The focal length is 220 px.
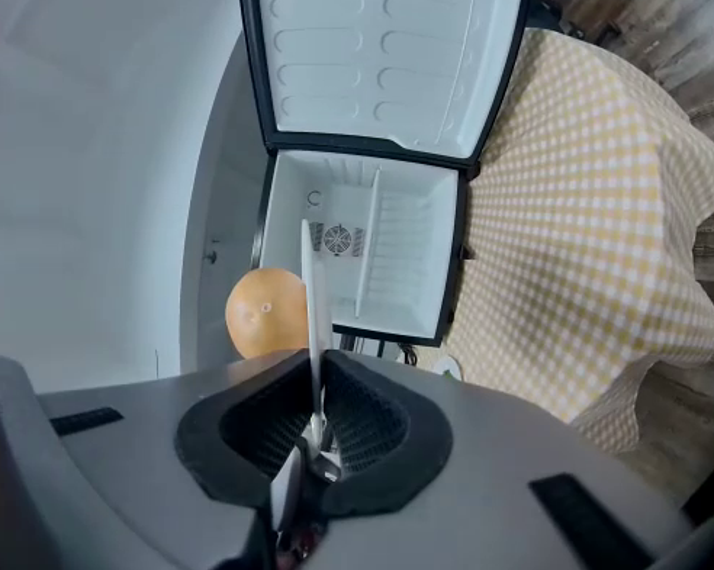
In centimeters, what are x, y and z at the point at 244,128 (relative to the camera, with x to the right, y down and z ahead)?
(-161.5, -230.1, 245.7)

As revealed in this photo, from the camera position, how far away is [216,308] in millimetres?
2954

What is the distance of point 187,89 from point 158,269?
1.48 metres

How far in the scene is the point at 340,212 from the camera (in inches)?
25.96

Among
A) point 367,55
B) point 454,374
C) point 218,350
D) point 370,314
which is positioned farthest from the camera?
point 218,350

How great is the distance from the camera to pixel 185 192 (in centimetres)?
113.6

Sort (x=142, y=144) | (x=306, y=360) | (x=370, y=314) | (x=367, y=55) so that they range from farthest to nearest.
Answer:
(x=142, y=144)
(x=370, y=314)
(x=367, y=55)
(x=306, y=360)

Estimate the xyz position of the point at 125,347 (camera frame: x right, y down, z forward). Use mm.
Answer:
(-2072, 684, 1368)

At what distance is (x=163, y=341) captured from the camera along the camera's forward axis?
1340mm

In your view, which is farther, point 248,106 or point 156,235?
point 248,106

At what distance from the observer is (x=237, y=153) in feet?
8.29

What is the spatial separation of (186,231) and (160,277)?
44.8 centimetres

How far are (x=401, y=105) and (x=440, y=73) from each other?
0.09 metres

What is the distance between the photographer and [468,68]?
0.792 ft

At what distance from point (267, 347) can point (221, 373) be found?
0.05 meters

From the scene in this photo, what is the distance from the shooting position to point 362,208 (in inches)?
25.86

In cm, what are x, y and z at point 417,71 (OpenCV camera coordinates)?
(11.5, -34.0, 26.1)

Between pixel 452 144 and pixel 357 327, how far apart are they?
1.403 feet

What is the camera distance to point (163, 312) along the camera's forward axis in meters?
1.29

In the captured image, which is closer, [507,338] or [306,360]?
[306,360]

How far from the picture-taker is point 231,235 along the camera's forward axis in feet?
9.78

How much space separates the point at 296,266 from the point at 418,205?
437 mm
